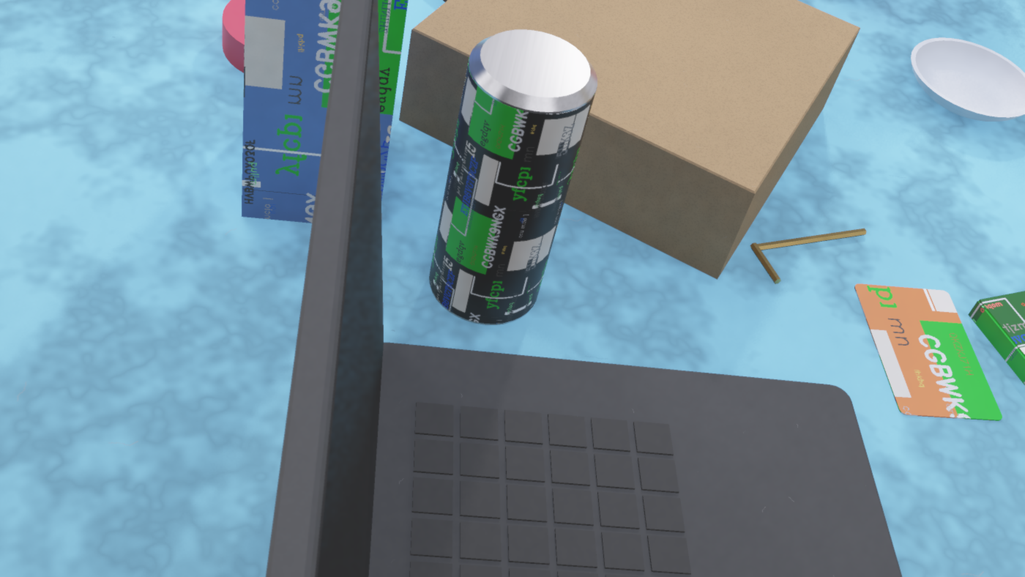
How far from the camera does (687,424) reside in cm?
51.4

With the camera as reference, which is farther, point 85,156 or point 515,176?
point 85,156

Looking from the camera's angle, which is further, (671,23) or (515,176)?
(671,23)

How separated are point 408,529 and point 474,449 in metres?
0.047

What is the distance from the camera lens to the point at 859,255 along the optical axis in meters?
0.633

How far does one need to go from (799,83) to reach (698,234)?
0.110 m

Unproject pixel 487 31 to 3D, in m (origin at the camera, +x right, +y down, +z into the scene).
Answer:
(-0.013, -0.134, 0.609)

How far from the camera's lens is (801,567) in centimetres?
47.3

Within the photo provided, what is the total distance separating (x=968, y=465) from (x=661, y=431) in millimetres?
153

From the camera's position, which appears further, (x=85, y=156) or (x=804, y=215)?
(x=804, y=215)

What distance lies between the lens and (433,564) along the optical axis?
443mm

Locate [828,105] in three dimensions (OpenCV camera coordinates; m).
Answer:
(0.196, -0.114, 0.727)

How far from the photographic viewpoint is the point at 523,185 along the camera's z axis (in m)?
0.482

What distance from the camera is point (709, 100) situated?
1.973 feet

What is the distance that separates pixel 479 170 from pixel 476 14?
16.6 centimetres

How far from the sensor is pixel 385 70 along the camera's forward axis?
0.510 meters

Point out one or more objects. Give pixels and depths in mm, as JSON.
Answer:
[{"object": "box", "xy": [659, 104], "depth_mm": 591}, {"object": "bowl", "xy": [969, 79], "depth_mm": 771}]

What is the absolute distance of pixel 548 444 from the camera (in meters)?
0.493
